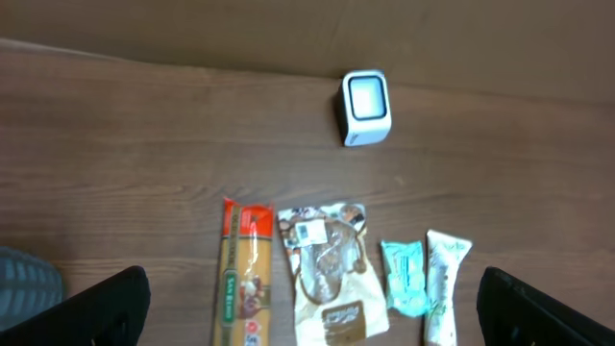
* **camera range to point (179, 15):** 52.9 centimeters
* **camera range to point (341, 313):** 49.5 centimeters
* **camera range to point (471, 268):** 58.9 centimeters
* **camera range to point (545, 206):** 67.0 centimeters
